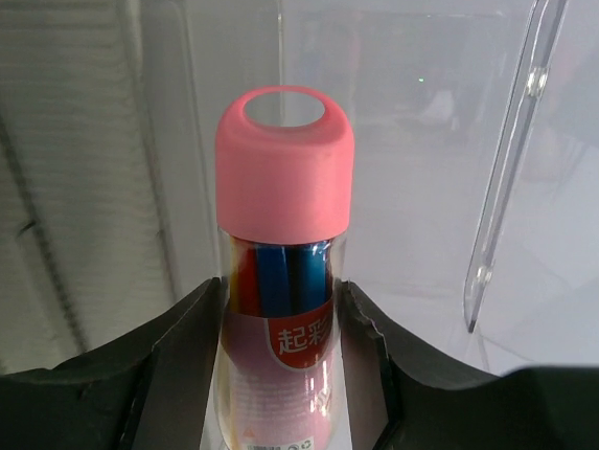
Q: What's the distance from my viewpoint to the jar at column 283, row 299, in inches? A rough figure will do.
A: About 5 inches.
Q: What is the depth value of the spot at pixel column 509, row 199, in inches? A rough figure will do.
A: Around 13 inches.
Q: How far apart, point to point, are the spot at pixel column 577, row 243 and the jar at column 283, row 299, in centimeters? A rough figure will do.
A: The distance is about 32 centimeters.
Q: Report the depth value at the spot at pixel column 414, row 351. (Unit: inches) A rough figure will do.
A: Somewhere near 3 inches.
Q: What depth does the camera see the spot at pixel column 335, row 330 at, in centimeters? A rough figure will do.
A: 14 centimeters, roughly.
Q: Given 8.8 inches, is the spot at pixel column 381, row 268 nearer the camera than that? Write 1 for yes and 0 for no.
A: 0
